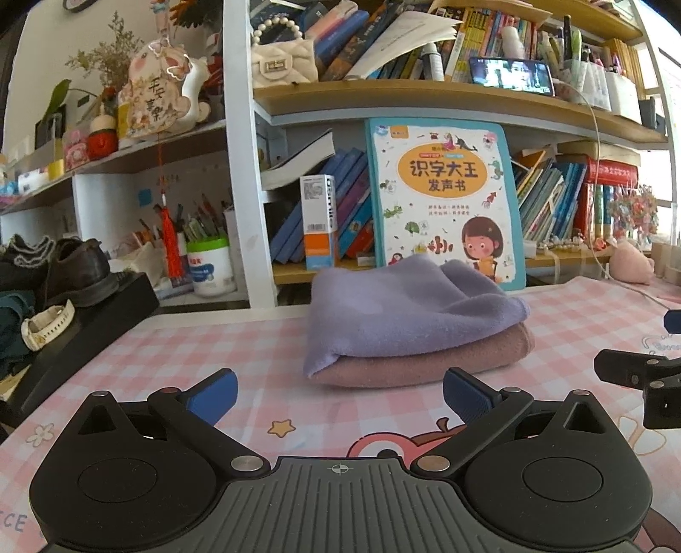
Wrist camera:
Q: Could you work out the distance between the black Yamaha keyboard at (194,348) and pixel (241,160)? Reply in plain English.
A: I can't tell, because I don't see any black Yamaha keyboard.
Q: Pixel (198,295) is how far from the camera? Reply in plain English.
A: Looks like 53.5cm.
Q: Guess how far pixel (298,55) is from the lens. Reply in plain English.
A: Its depth is about 37.5cm.
Q: Please report the distance between the lens and the bookshelf at (425,98). Reply in plain English.
A: The camera is 43.4cm from the bookshelf at (425,98).
Q: Can the camera see the folded dusty-pink cloth right now?
A: Yes
